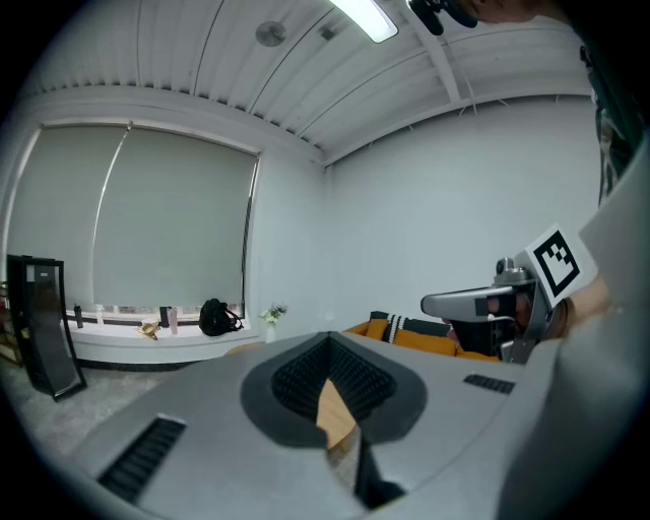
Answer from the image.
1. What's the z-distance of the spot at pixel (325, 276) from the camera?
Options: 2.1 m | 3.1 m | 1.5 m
2.1 m
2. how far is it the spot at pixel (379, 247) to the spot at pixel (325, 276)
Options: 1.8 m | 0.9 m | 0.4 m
0.9 m
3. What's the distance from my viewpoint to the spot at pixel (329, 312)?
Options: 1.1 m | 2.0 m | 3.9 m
2.0 m
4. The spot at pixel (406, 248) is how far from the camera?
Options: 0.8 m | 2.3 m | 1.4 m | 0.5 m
1.4 m
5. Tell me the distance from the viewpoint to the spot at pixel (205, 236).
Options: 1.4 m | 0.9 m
1.4 m
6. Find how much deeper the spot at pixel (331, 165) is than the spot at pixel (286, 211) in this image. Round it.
0.4 m
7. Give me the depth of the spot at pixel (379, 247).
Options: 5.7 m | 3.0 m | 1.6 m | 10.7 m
1.6 m
